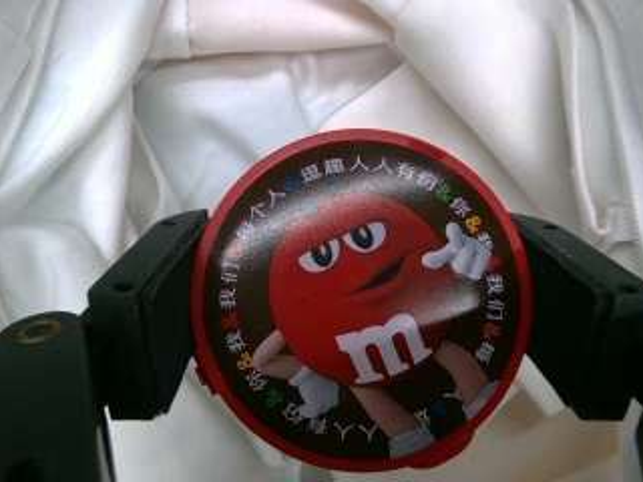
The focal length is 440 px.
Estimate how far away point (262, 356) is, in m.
0.071
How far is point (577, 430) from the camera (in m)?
0.179
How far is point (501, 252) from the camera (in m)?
0.075
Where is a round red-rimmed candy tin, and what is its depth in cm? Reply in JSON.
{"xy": [362, 300], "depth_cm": 7.2}
